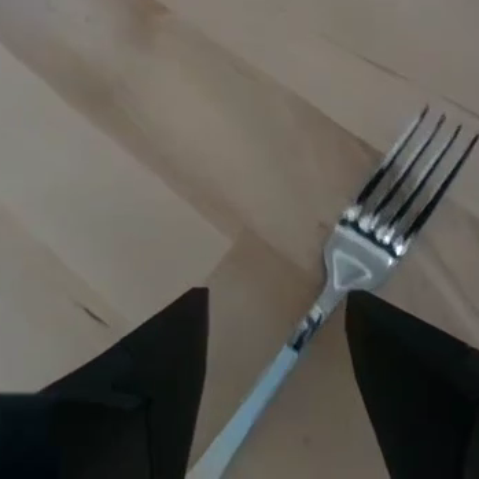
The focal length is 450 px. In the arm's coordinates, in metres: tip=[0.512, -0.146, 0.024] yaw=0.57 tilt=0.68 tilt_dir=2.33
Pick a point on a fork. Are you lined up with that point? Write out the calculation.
Fork: at (380, 225)
Going straight down, the gripper lands at: (292, 324)
Error right in the picture ~ 0.028 m
Error up in the picture ~ 0.029 m
Picture right, in the arm's axes = (cos(yaw), sin(yaw)) = (cos(0.57), sin(0.57)) = (0.842, 0.540)
Picture up, in the arm's axes = (-sin(yaw), cos(yaw)) = (-0.540, 0.842)
Move = error right * picture right + error up * picture up = 0.028 * (0.842, 0.540) + 0.029 * (-0.540, 0.842) = (0.008, 0.040) m
New position = tip + move = (0.512, -0.146) + (0.008, 0.040) = (0.520, -0.106) m
Length of the move = sqrt(0.008**2 + 0.040**2) = 0.041 m
Lined up (within 0.02 m)? 0.041 >= 0.02, so no
